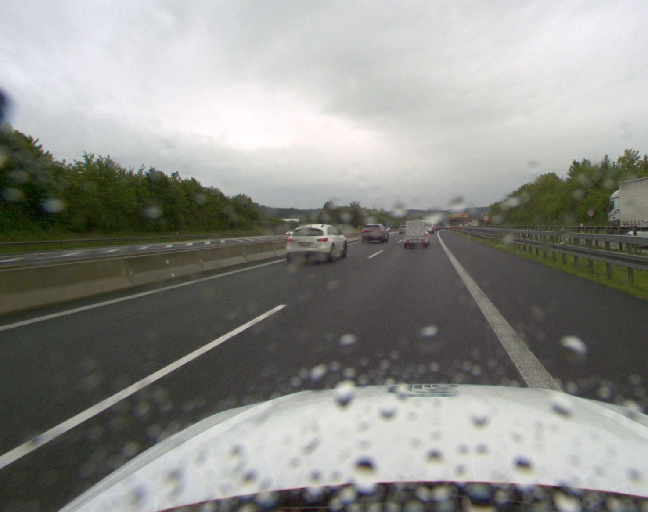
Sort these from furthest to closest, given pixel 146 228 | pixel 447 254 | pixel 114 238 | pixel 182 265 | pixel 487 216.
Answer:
pixel 146 228
pixel 114 238
pixel 487 216
pixel 447 254
pixel 182 265

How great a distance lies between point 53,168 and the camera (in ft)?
178

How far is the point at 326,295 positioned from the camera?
966cm

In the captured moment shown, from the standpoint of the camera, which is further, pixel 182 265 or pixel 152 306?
pixel 182 265

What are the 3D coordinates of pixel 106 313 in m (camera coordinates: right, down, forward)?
(-3.77, 1.00, 8.93)

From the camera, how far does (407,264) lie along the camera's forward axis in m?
16.2

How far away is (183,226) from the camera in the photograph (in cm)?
8318

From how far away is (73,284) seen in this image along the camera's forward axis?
10.9 meters

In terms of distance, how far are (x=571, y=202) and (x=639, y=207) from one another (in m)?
40.7

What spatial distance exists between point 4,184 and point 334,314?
49.8 meters

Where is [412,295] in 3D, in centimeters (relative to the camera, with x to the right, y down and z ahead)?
(194, 85, 899)

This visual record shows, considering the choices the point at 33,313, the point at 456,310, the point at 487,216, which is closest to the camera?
the point at 456,310

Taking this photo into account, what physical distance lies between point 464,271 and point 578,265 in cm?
425

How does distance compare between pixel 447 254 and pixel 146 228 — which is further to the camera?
pixel 146 228

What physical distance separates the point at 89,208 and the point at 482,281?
56973mm

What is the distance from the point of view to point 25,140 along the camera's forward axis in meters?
52.0

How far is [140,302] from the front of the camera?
1014 centimetres

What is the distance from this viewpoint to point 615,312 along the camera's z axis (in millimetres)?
6338

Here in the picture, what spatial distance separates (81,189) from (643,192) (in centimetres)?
6060

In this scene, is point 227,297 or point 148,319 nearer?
point 148,319

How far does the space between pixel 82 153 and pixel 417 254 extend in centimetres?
5980

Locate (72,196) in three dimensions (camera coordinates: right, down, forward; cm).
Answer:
(-2930, -746, 5919)

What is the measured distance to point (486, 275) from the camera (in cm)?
1186
